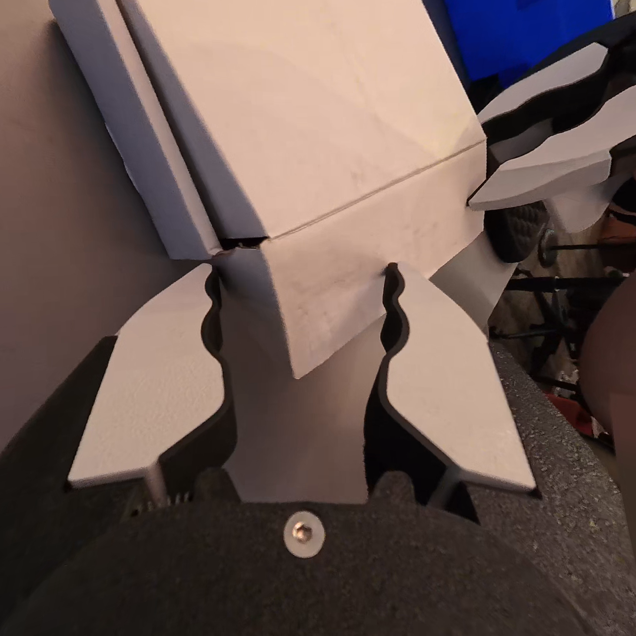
Give me the range from the camera to the white box located at column 288, row 61. Answer in a sentence. The camera is 11.1 centimeters from the white box located at column 288, row 61.
how much farther is pixel column 434, row 242 compared to pixel column 287, row 354
Tell me briefly. Roughly 4.3 centimeters.
What is the direct line distance between pixel column 590, row 477 and the white box located at column 288, row 61? Answer in a sentence. The distance is about 13.6 centimeters.
how far is it pixel column 287, row 354 to pixel column 316, row 463
Answer in a sentence. It comes to 14.3 centimeters.
How far is pixel column 604, row 364 from where the picture was taken? Tell me briefly. 34.6 centimeters or so.
